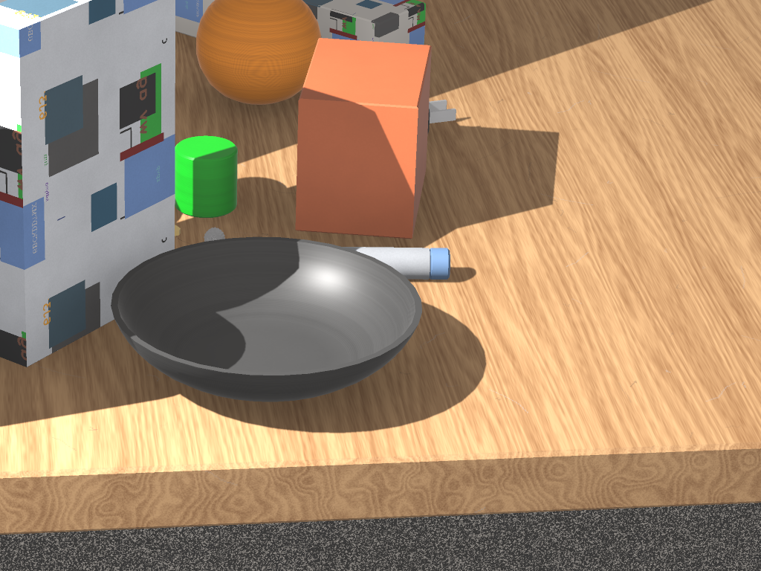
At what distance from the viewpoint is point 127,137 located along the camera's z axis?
1224 millimetres

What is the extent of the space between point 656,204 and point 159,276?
28.5cm

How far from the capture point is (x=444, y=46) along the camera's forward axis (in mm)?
1582

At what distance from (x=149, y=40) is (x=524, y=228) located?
0.239 meters

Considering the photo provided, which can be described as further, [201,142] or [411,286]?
[201,142]

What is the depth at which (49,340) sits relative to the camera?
121.8cm

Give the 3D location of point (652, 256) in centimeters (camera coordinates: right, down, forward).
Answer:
(13.2, -1.4, 133.7)

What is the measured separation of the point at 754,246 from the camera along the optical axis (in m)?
1.352

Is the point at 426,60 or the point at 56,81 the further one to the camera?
the point at 426,60

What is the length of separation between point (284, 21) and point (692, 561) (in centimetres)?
98.1

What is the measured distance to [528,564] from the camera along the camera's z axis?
2.290m

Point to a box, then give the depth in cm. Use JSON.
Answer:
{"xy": [363, 138], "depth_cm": 132.4}

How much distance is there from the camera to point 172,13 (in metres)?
1.226

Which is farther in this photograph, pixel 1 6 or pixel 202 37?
pixel 202 37

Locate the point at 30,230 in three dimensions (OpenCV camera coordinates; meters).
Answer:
(-0.151, -0.023, 1.185)

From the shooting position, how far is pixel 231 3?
4.806 ft

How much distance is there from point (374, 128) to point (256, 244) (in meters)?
0.096

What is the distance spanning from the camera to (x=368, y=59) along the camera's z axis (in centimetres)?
136.7
